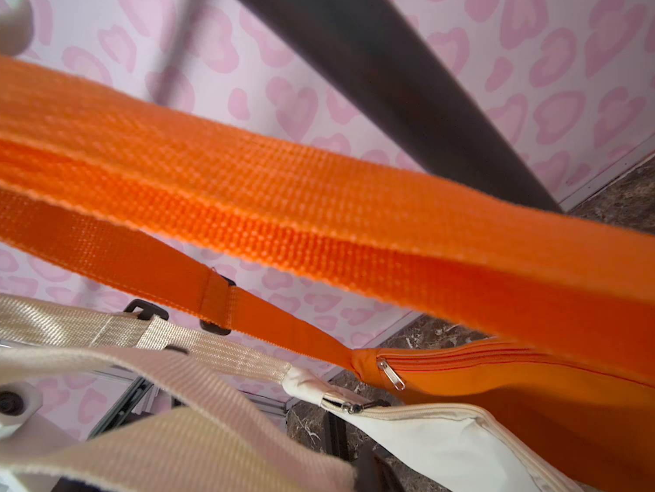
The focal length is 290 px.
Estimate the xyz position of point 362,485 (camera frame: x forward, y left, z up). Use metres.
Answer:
(0.073, -0.009, -0.055)

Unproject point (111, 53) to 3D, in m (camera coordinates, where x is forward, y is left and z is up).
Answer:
(0.369, 0.274, 0.228)

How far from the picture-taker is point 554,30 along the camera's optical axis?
32.0cm

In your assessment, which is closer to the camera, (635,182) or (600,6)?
(600,6)

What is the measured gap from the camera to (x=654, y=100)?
36.6 centimetres

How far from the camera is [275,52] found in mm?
380

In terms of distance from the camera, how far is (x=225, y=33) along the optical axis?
363mm

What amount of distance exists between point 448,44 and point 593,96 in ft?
0.624

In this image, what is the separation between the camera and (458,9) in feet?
1.070

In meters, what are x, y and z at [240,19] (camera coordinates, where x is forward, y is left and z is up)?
(0.355, 0.106, 0.257)

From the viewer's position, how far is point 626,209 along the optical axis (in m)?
0.398

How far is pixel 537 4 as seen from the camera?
1.013ft

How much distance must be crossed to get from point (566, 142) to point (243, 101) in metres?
0.443

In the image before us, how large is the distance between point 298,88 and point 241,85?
0.077 m

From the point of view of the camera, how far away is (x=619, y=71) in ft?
1.132

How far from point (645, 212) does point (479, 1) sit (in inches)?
13.04

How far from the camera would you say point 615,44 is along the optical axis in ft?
1.079

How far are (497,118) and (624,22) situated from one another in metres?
0.140

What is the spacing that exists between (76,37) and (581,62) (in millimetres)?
607
